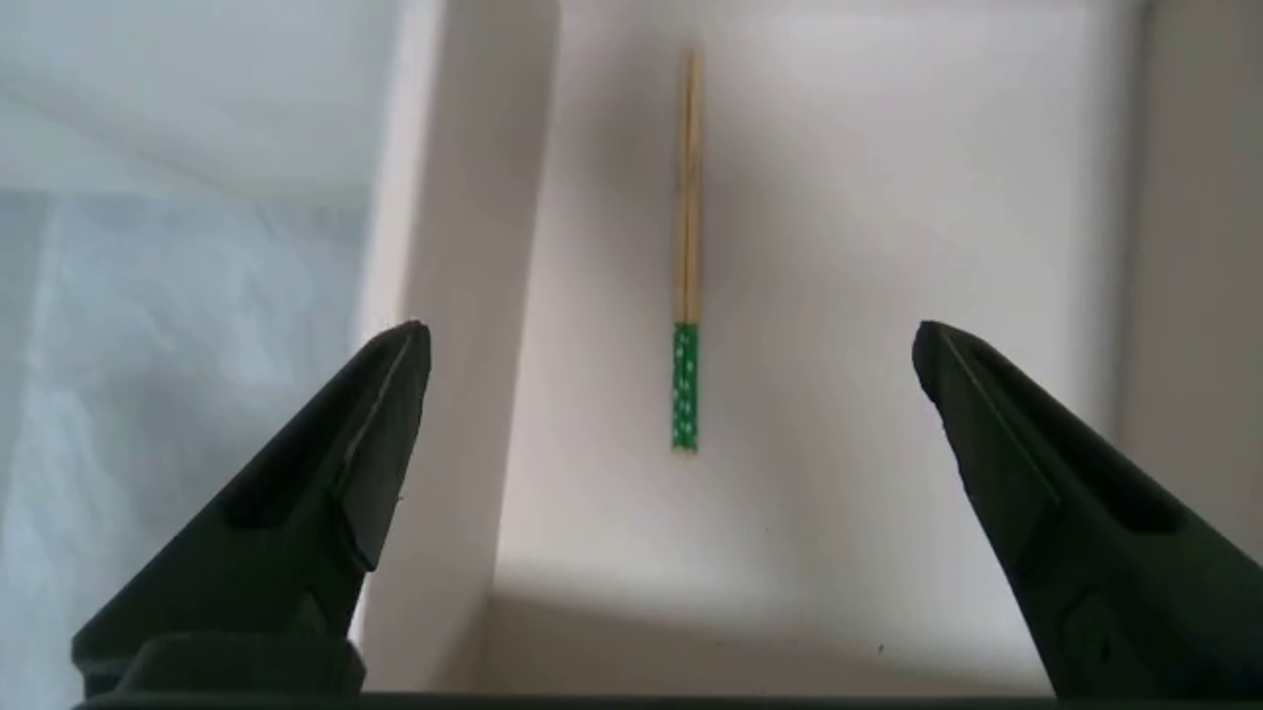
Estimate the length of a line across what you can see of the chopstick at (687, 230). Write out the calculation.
Real span ≈ 23.4 cm
Opposite edges: (684, 452), (691, 52)
Apparent span = √((691 − 684)² + (452 − 52)²) = 400 px
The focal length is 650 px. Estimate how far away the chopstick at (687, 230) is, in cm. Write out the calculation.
Distance = focal length × real span ÷ apparent span = 650 × 23.4 ÷ 400 = 38.0 cm
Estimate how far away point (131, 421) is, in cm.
91.1
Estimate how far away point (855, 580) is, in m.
0.354
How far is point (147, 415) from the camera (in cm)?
90.7
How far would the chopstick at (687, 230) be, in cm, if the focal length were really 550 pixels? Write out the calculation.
Distance = focal length × real span ÷ apparent span = 550 × 23.4 ÷ 400 = 32.2 cm
